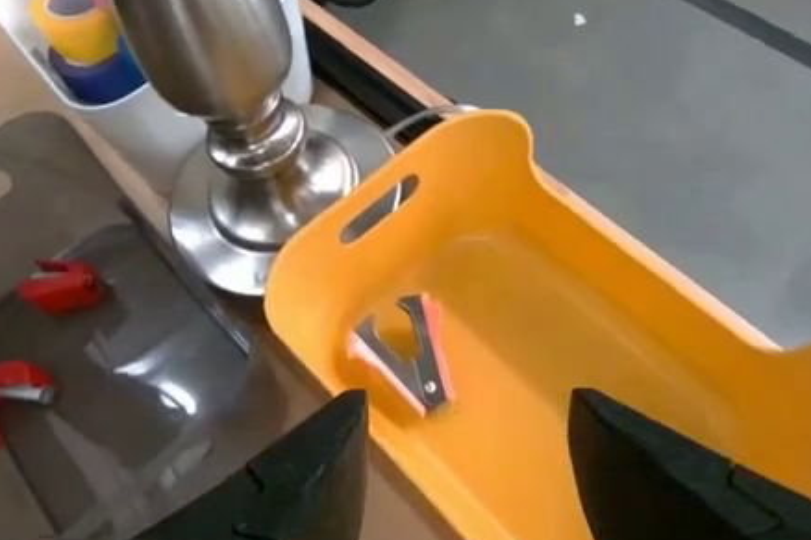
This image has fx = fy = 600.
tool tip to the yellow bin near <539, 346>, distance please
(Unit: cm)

19.5 centimeters

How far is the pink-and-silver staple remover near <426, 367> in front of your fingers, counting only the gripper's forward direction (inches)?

6.4 inches

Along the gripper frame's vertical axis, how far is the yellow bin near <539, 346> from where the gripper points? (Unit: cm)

6.6 centimeters down

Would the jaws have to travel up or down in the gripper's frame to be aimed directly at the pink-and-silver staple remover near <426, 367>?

down

